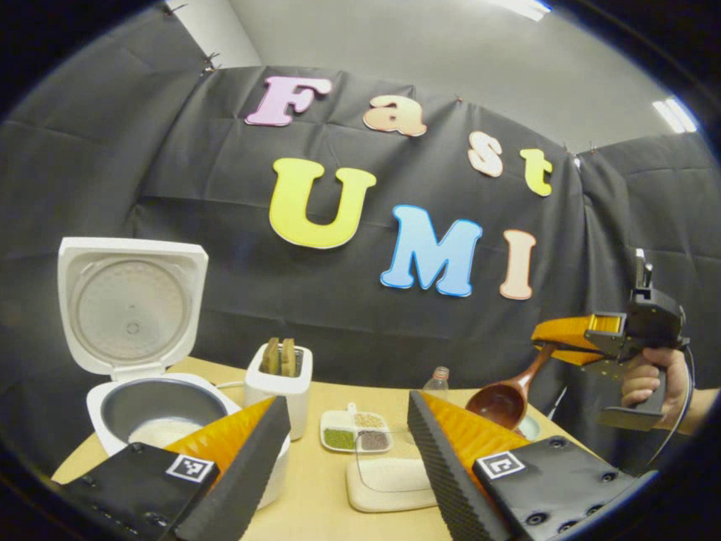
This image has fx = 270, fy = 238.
How far back from the lens is the surface at (424, 365)?
=> 95.2 cm
Seen from the camera, which is farther off, the surface at (220, 402) or the surface at (391, 342)?
=> The surface at (391, 342)
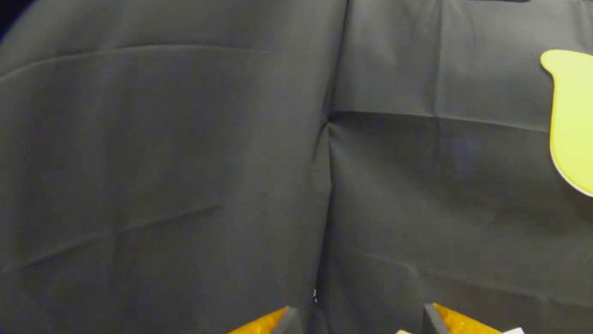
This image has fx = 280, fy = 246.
How far back from the lens is the surface at (271, 116)?
=> 61.4 cm
Seen from the camera, which is farther off, the surface at (505, 145) or the surface at (325, 170)?
=> The surface at (325, 170)
